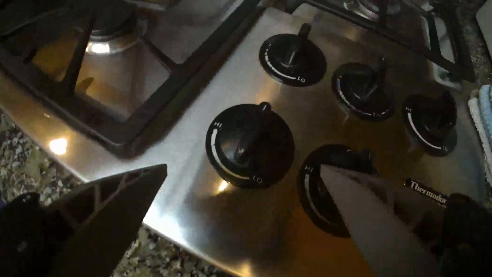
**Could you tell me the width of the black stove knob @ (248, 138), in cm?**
I'd put it at 6.7 cm.

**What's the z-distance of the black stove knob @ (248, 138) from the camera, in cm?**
Approximately 17.2 cm.

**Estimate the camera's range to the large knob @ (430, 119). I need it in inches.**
It's roughly 7.6 in from the lens.

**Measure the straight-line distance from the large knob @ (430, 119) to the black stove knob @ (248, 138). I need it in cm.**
My estimate is 17.3 cm.

